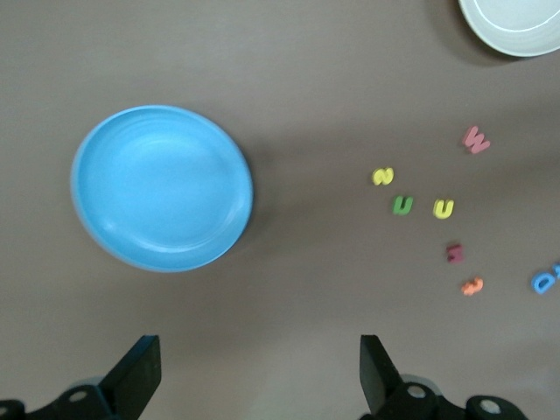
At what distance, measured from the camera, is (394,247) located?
47.3 centimetres

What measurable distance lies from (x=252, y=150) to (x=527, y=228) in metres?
0.411

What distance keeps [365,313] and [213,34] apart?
0.421 metres

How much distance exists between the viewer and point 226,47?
367 mm

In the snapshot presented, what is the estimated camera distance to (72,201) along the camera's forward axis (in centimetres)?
40.4

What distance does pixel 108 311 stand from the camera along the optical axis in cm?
45.9

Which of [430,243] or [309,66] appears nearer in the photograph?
[309,66]

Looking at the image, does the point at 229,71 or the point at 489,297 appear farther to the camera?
the point at 489,297

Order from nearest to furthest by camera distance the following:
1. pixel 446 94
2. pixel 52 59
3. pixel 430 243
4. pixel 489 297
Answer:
pixel 52 59
pixel 446 94
pixel 430 243
pixel 489 297

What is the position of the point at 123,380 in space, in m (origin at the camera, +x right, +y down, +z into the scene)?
(-0.055, 0.057, 0.115)

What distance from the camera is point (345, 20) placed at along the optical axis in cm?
37.1

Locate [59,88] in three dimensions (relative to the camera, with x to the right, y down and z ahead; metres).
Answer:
(-0.241, -0.135, 0.363)

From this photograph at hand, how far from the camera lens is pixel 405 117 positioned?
414mm

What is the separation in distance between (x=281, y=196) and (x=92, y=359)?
359mm

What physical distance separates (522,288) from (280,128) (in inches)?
17.77

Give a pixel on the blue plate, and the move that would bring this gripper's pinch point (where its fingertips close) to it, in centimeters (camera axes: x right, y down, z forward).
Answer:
[161,187], offset (-13.5, -9.4, 24.1)

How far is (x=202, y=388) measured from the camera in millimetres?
520

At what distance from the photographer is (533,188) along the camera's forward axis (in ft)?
1.530
